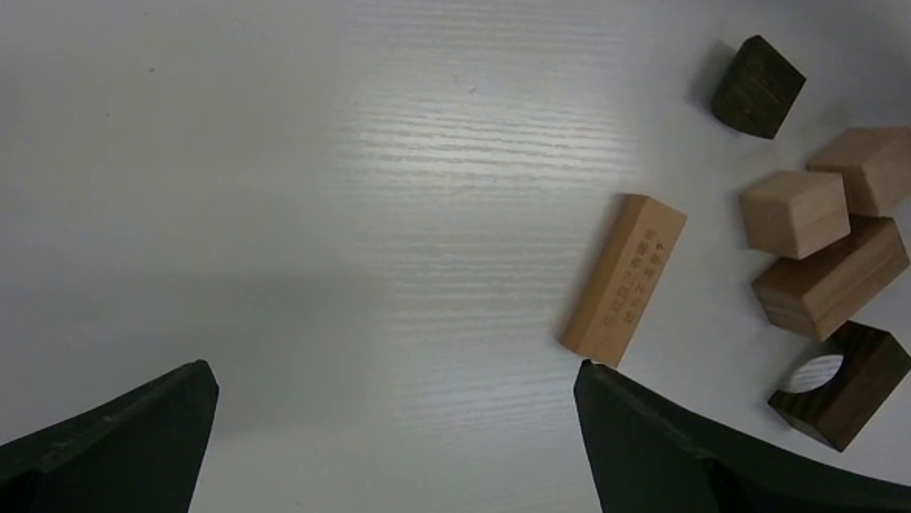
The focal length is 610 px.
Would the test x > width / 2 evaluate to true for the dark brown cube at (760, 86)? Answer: Yes.
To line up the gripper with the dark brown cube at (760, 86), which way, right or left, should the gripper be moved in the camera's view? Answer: Right.
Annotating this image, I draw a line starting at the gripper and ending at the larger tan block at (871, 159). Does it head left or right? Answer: Right.
